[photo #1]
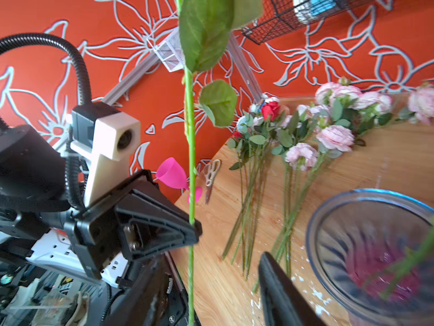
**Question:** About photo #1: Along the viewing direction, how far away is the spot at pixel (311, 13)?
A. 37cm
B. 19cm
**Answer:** A.

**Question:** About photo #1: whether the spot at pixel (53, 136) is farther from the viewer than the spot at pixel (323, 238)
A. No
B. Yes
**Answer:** B.

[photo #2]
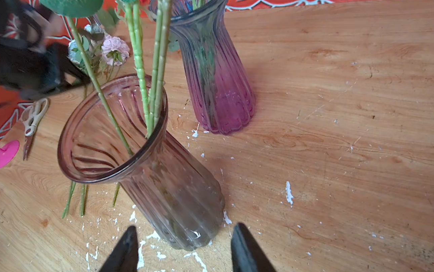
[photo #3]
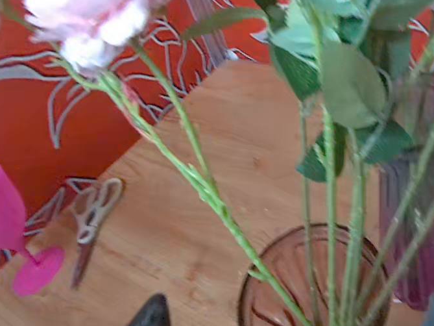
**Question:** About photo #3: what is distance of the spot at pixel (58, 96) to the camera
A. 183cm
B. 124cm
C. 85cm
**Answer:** C.

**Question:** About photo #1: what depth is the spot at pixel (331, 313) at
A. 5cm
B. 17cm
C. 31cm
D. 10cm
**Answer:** C.

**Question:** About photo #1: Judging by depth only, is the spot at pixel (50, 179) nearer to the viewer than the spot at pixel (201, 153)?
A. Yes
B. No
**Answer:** A.

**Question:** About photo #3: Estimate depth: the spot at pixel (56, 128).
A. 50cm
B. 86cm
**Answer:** B.

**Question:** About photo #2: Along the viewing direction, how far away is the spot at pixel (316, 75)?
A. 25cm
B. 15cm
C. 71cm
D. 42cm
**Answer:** D.

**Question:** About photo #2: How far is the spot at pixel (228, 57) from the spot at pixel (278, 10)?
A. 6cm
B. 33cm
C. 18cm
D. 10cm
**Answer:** B.

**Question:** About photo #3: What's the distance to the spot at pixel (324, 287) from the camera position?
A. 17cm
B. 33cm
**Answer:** B.

